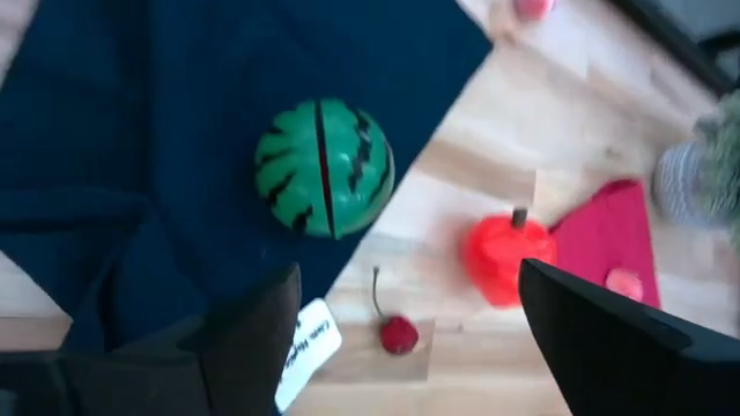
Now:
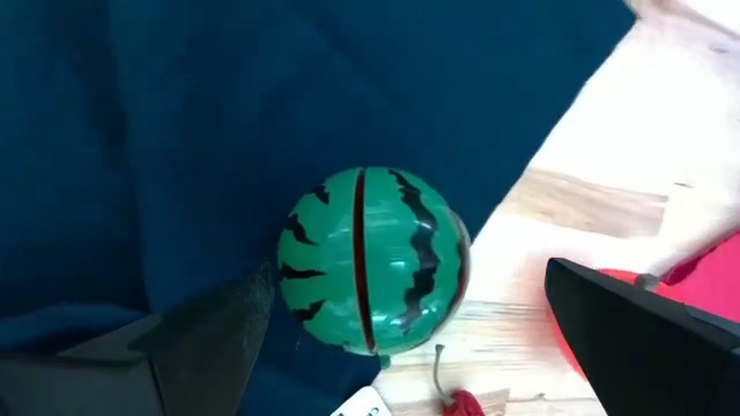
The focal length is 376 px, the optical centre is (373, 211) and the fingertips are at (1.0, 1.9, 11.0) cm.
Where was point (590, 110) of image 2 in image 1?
[473, 102]
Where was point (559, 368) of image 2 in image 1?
[472, 304]
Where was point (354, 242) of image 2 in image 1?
[317, 135]
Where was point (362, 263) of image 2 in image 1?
[324, 148]
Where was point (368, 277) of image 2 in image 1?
[327, 158]
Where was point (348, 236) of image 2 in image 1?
[313, 132]
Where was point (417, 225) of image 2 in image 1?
[360, 137]
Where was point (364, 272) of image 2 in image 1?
[325, 154]
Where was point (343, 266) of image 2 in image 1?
[309, 149]
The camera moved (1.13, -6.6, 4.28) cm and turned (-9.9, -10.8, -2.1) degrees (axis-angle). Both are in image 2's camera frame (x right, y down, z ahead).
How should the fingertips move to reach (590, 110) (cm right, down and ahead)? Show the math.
In image 1: (473, 102)
Lens distortion: small
With the camera's turn undone = (473, 102) rotated by (9.9, 10.8, 2.1) degrees = (571, 21)
Shift in y = 21 - 110 = -89 px
Pixels from centre = 21 - 211 = -190 px
Depth = (focal length * move down - pixels from centre * move ahead) / shift = (376 * (-6.6) - (-190) * 4.28) / (-89) = (-2481.6 - (-813.2)) / (-89) = -1668.4 / (-89) = 18.7 cm
Right of the camera = (x - centre x) * depth / focal length = (590 - 373) * 18.7 / 376 = 10.8 cm
Down from the camera = (y - centre y) * depth / focal length = (110 - 211) * 18.7 / 376 = -5.0 cm
From the fingertips = (right, down, depth) - fingertips = (10.8, -5.0, 18.7) - (1.0, 1.9, 11.0) = (9.8, -6.9, 7.7) cm
If I closed now, would that point be between the fingertips? no
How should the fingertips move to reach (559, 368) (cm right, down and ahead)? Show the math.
In image 1: (472, 304)
Lens distortion: small
With the camera's turn undone = (472, 304) rotated by (9.9, 10.8, 2.1) degrees = (546, 246)
Shift in y = 246 - 368 = -122 px
Pixels from centre = 246 - 211 = 35 px
Depth = (focal length * move down - pixels from centre * move ahead) / shift = (376 * (-6.6) - 35 * 4.28) / (-122) = (-2481.6 - 149.8) / (-122) = -2631.4 / (-122) = 21.6 cm
Right of the camera = (x - centre x) * depth / focal length = (559 - 373) * 21.6 / 376 = 10.7 cm
Down from the camera = (y - centre y) * depth / focal length = (368 - 211) * 21.6 / 376 = 9.0 cm
From the fingertips = (right, down, depth) - fingertips = (10.7, 9.0, 21.6) - (1.0, 1.9, 11.0) = (9.7, 7.1, 10.6) cm
If I closed now, would that point be between the fingertips? no
